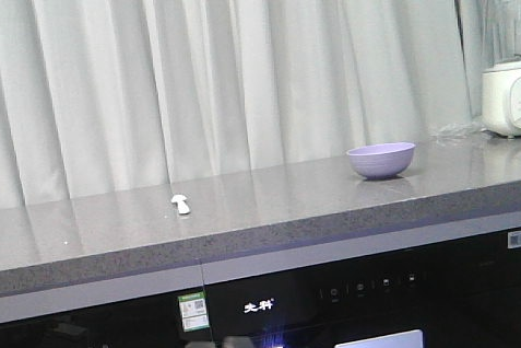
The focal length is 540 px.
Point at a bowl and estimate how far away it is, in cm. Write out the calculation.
Pixel: (378, 161)
Endpoints: (352, 164), (411, 157)
Apparent size = √((411 - 352)² + (164 - 157)²) = 59 px
Physical size ≈ 11.2 cm
Distance from the camera = focal length × physical size / apparent size = 540 × 11.2 / 59 = 102.5 cm
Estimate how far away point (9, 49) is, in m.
1.347
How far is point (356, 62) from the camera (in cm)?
148.8
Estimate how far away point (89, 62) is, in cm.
139.9
